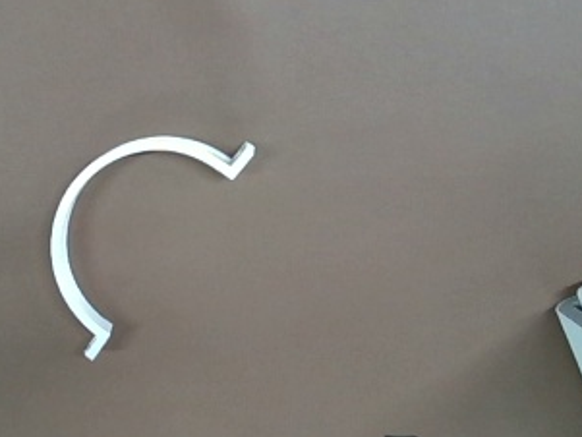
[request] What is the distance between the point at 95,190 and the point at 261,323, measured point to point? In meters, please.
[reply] Estimated: 0.163 m.
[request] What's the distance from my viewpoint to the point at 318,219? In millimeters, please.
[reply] That's 573 mm.
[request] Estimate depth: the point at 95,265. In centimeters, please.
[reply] I'd estimate 56.0 cm.
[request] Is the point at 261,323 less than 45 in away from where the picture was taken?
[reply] Yes.
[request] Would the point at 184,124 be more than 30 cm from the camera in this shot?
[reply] Yes.
